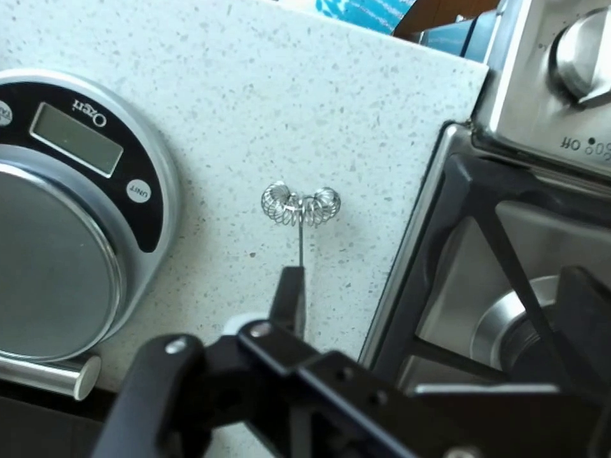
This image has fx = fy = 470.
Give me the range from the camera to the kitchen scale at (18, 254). 30.8 cm
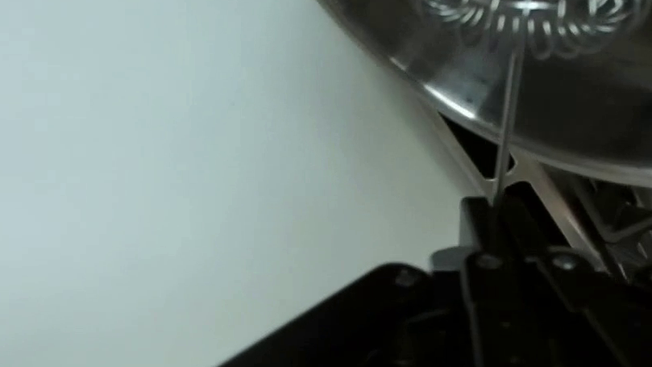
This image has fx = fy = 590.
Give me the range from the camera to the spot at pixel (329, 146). 39.1 cm
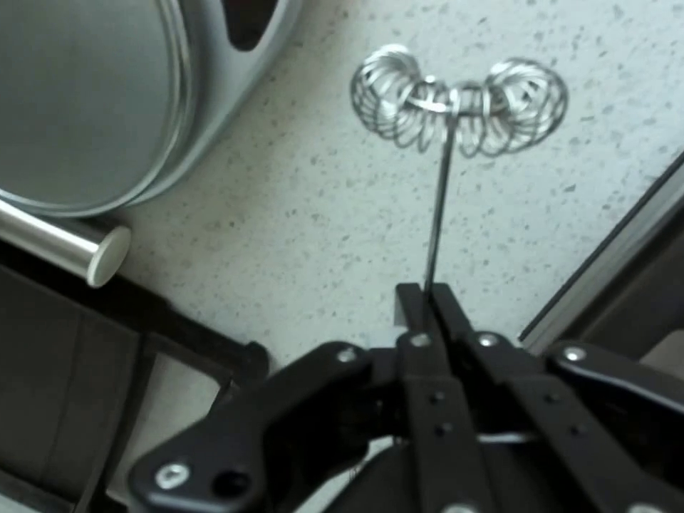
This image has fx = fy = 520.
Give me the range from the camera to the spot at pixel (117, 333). 26.4 cm
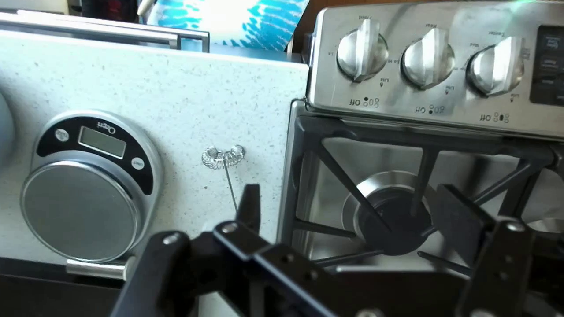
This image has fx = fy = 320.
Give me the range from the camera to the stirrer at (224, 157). 38.4 cm
